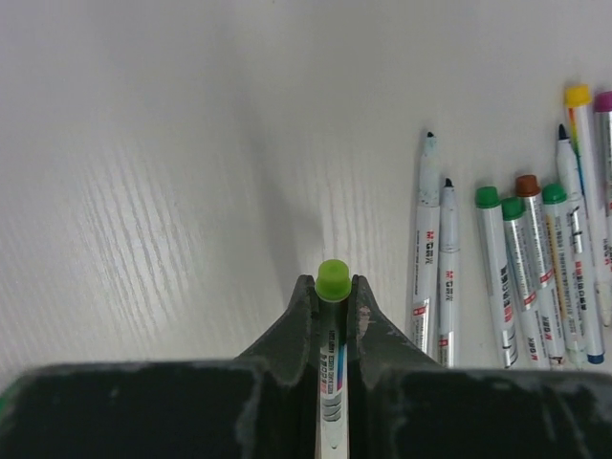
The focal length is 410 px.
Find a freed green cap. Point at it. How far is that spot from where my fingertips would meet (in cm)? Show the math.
Where the fingertips would meet: at (336, 282), depth ≈ 14.9 cm
Freed green cap: at (334, 282), depth ≈ 12.4 cm
Ahead = object depth − fingertip depth = 12.4 − 14.9 = -2.5 cm
Right of the fingertips ≈ 0.0 cm
Down from the fingertips ≈ -0.3 cm
Total distance = √(ahead² + right² + down²) = √((-2.5)² + 0.0² + (-0.3)²) = 2.5 cm
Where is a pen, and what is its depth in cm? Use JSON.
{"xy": [607, 100], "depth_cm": 18.4}
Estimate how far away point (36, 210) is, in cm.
14.9
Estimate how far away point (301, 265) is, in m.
0.179
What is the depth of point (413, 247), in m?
0.189
